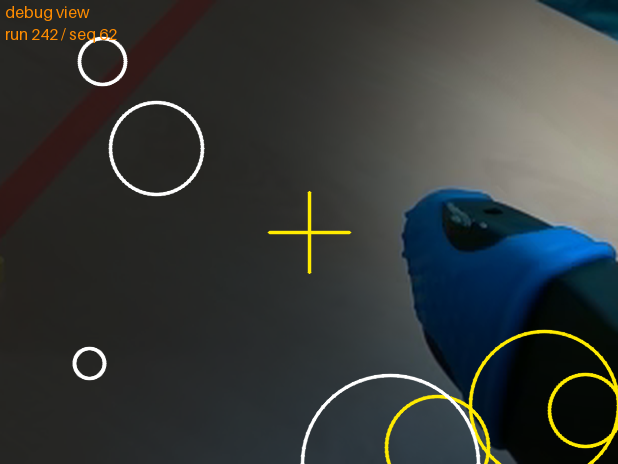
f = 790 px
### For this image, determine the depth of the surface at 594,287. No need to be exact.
The camera is 9 centimetres from the surface at 594,287.

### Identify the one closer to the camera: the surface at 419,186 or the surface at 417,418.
The surface at 417,418 is closer.

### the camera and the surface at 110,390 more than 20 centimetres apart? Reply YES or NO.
YES.

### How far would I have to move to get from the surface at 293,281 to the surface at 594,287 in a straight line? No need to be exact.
Somewhere around 33 centimetres.

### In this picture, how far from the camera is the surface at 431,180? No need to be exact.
Roughly 48 centimetres.

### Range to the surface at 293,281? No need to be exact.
41 centimetres, roughly.

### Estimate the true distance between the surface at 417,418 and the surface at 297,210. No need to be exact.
Around 13 centimetres, point to point.

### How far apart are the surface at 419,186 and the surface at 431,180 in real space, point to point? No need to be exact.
It's about 1 centimetre.

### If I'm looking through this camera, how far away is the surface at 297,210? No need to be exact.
About 44 centimetres.

